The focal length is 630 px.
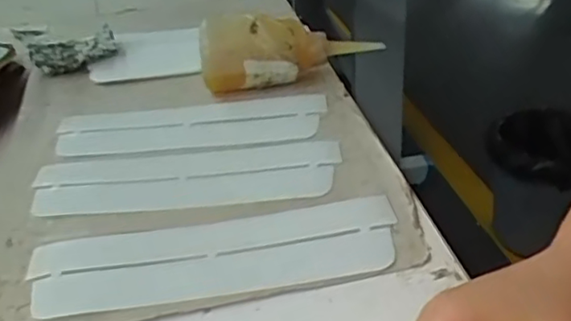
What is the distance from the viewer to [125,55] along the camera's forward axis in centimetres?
67.6

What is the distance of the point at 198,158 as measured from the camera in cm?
48.9

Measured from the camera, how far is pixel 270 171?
46.7 centimetres

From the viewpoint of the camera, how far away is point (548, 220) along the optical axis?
1409 millimetres

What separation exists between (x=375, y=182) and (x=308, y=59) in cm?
17.3

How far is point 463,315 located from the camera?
0.254 metres

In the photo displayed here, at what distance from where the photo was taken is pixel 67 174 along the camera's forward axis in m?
0.482

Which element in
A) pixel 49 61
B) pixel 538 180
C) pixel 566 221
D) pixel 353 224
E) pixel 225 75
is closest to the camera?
pixel 566 221

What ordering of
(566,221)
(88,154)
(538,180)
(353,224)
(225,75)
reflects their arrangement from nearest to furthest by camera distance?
(566,221) → (353,224) → (88,154) → (225,75) → (538,180)

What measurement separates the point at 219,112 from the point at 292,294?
233mm

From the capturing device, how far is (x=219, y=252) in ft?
1.284

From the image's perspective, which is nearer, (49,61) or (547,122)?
(49,61)

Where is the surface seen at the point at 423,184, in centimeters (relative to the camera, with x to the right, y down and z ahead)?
(38.4, 6.7, 177.1)

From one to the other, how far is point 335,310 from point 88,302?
0.141m

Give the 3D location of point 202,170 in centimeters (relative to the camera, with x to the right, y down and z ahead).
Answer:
(-6.2, 0.7, 47.5)

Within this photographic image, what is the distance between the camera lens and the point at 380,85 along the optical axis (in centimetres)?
158.8

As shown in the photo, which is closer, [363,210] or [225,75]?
[363,210]

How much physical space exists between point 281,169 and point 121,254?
13.4cm

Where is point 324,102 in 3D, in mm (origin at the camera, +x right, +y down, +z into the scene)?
(33, -49, 543)

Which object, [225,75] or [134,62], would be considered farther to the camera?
[134,62]

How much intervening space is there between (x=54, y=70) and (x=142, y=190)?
0.254m

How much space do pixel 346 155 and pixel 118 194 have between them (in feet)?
0.556

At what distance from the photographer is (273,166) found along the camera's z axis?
46.8 cm
